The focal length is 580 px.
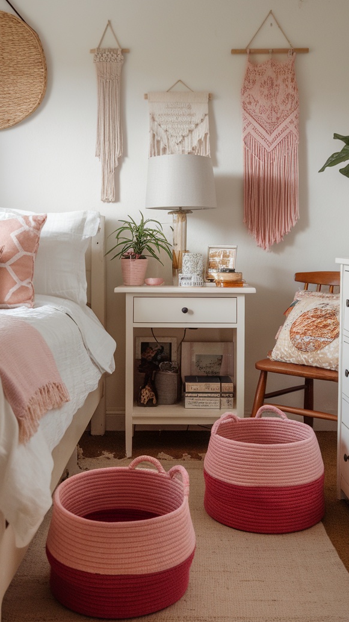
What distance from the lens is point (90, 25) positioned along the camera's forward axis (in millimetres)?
2790

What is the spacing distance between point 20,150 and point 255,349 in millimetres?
1518

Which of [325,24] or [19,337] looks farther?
[325,24]

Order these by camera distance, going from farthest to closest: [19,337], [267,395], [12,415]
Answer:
[267,395] → [19,337] → [12,415]

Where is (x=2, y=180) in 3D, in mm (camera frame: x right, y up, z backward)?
(-847, 639, -2849)

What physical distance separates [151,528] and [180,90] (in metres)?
2.15

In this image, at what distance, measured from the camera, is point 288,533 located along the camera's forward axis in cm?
177

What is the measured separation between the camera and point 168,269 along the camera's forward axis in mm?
2881

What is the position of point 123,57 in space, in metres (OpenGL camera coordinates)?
(-0.25, 1.22, -2.79)

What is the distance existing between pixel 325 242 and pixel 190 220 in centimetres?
68

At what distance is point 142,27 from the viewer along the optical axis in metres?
2.79

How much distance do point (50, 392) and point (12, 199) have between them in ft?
5.41

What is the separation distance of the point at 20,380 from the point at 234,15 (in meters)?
2.25

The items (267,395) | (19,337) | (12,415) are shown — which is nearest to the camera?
(12,415)

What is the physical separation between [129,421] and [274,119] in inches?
62.1

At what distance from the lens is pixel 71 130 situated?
2827 millimetres

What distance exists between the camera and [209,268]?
2687mm

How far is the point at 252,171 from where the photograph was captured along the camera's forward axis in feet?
9.21

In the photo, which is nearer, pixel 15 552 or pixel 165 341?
pixel 15 552

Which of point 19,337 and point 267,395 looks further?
point 267,395

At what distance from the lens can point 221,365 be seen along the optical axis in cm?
281

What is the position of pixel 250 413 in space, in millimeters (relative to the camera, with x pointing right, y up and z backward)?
(382, -513, -2919)

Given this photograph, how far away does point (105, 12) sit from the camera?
2.78 meters
